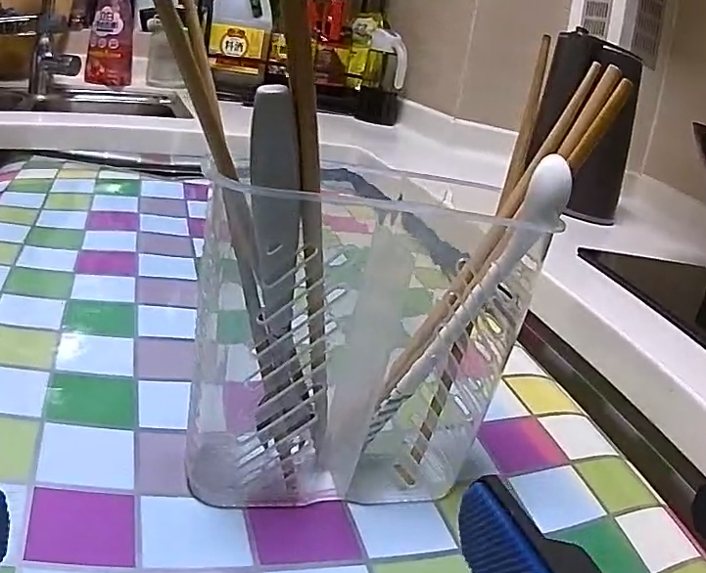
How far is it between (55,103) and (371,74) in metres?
0.655

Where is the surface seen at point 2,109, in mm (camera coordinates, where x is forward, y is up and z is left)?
(971, 352, 651)

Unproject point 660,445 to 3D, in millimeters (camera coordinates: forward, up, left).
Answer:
(381, -108, -225)

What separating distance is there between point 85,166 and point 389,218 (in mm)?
595

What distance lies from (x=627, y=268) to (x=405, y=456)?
420 mm

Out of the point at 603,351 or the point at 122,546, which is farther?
the point at 603,351

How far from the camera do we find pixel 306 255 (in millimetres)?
222

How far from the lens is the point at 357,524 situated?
276 millimetres

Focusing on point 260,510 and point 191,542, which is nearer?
point 191,542

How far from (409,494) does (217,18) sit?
1090mm

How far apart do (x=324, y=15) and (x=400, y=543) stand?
119.0 centimetres

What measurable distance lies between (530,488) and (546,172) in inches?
7.16

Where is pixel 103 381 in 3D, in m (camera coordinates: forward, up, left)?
(0.327, -0.056, 0.145)

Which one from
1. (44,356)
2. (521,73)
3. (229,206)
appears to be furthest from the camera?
(521,73)

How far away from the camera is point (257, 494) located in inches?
10.58

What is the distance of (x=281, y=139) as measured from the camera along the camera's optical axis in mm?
196

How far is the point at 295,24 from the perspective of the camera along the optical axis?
0.179 meters

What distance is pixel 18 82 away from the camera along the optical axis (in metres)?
1.085

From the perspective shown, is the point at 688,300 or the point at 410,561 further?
the point at 688,300

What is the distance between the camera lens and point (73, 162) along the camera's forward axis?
27.39 inches

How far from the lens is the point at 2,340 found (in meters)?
0.331

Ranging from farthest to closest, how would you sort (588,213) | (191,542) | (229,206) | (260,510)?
(588,213) → (260,510) → (191,542) → (229,206)

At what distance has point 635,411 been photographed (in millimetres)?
409
